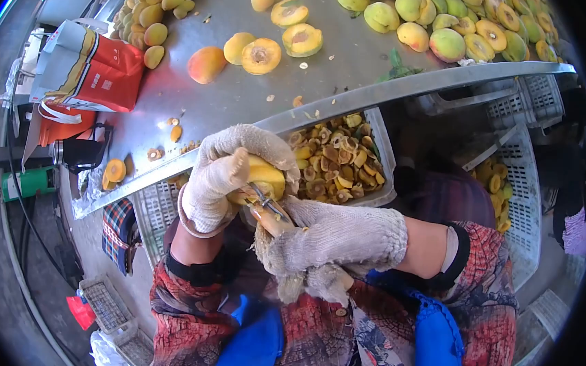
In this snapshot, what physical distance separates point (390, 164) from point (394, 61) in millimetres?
205

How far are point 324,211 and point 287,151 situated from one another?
0.188ft

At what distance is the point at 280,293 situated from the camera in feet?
0.507

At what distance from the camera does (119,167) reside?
39.0cm

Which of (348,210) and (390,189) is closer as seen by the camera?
(348,210)

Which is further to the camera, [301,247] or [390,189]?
[390,189]

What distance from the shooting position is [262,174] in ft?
0.530

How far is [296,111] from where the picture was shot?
0.841 feet

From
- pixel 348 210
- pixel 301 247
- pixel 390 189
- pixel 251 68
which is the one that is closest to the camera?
pixel 301 247

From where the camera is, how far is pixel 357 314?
17.4cm

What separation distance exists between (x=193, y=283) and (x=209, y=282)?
2.2 cm

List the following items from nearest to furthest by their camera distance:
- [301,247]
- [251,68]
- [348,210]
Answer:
[301,247] < [348,210] < [251,68]

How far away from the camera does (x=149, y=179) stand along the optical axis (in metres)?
0.326

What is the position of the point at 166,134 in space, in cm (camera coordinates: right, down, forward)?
(-26.3, -9.9, 37.2)

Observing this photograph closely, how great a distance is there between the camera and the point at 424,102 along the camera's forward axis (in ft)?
1.398

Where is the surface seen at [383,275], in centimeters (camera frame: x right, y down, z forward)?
(12.0, 12.2, 23.9)

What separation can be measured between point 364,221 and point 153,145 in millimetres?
444

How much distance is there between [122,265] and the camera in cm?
66.7

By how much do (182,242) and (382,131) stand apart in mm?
392

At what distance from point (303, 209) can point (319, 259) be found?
0.046 m

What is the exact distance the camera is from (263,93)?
1.043 feet

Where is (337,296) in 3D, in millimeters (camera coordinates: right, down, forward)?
(36, 87, 143)
